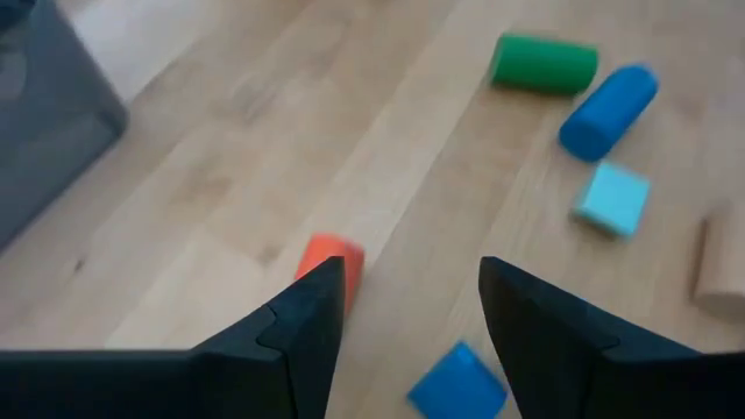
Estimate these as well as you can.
Q1. To crop the blue cube @ x=611, y=201 out of the photo while keeping the dark blue block @ x=603, y=116, which edge should you trim from: top or bottom?
A1. Bottom.

Q2. If this photo were rotated 180 degrees, which side would the blue cube @ x=611, y=201 be on, left or right?
A2. Left.

Q3. Would a rule saying the gripper must be to the left of the blue cube @ x=611, y=201, in the camera's view, be satisfied?
A3. Yes.

Q4. If the gripper and the dark blue block @ x=603, y=116 were listed in the camera's left-to-right order, would the dark blue block @ x=603, y=116 come first?
A4. No.

